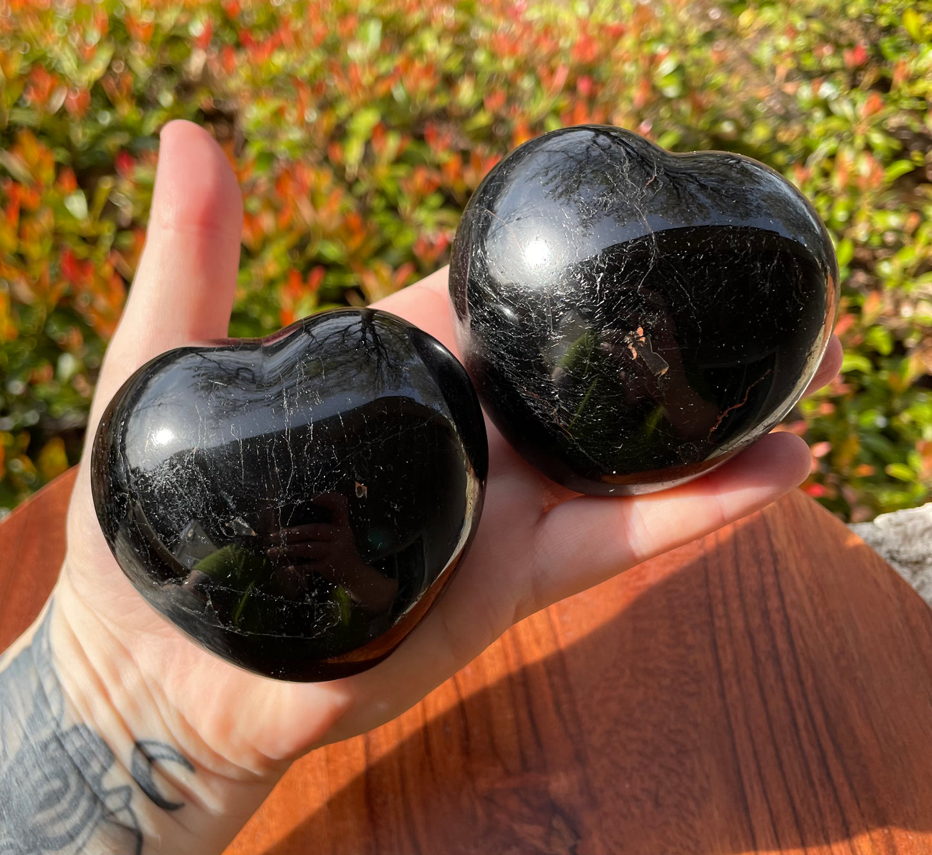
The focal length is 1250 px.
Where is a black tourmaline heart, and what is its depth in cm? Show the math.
Location: (293, 488)
Opposite edges: (109, 541), (484, 438)
Size in the image = sqrt((484 - 109)^2 + (541 - 438)^2) = 389 px
True size ≈ 7.9 cm
Distance from the camera = focal length * true size / size in the image = 1250 * 7.9 / 389 = 25.4 cm
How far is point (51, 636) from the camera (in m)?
0.302
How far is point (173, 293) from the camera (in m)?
0.312
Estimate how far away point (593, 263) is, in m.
0.260
